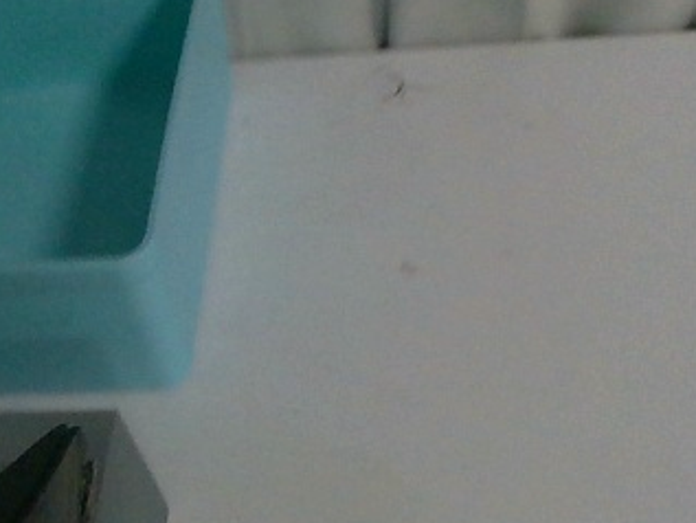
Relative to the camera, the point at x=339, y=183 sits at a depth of 482 mm.
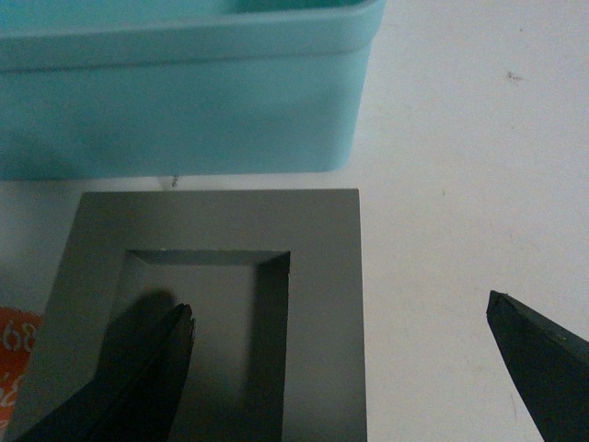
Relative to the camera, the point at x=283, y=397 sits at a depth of 96 mm.
